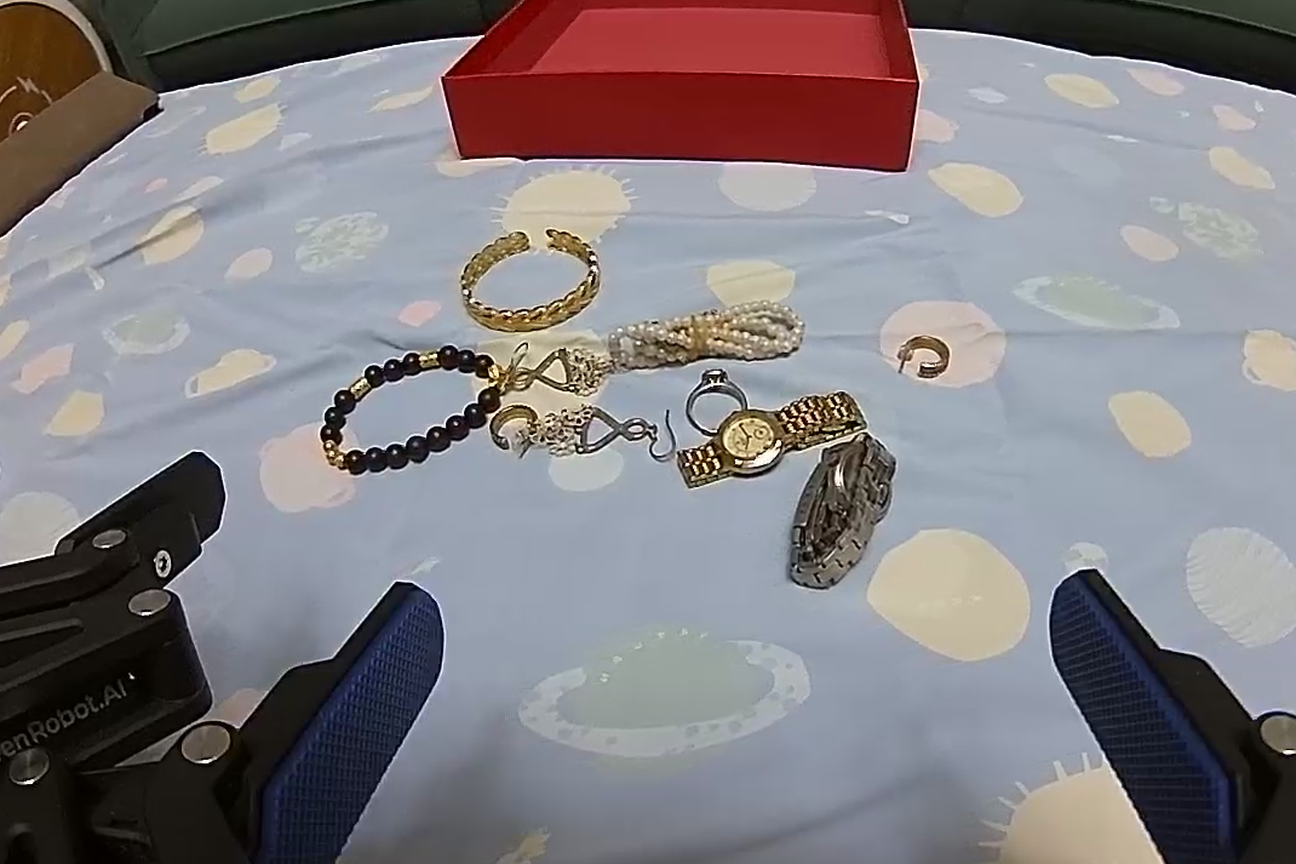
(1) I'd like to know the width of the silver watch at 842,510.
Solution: roughly 2.5cm
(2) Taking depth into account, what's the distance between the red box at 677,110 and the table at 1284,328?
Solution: Straight line: 30.6cm.
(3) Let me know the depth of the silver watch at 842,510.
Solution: I'd estimate 21.0cm.
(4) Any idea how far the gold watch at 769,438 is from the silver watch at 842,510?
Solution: 3.8cm or so.
